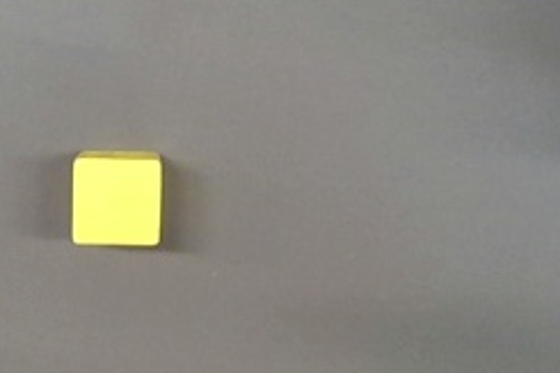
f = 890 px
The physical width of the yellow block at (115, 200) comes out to 52 millimetres.
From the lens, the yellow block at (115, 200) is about 497 millimetres away.
